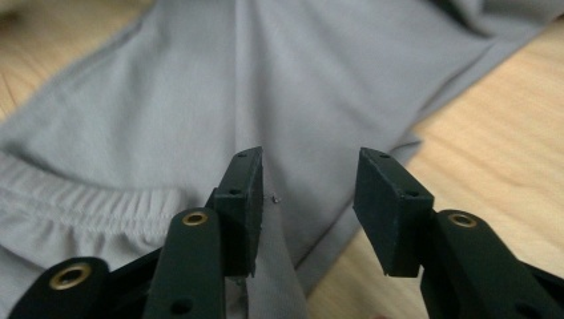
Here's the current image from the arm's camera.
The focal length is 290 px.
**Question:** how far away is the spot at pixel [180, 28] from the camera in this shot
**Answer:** Roughly 0.201 m

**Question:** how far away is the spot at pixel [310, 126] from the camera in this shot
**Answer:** Roughly 0.160 m

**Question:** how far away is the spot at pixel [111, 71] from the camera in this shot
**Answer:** Roughly 0.177 m

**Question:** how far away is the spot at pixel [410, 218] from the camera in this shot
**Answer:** Roughly 0.073 m

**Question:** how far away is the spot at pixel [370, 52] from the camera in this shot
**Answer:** Roughly 0.182 m

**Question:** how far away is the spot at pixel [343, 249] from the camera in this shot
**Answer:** Roughly 0.105 m

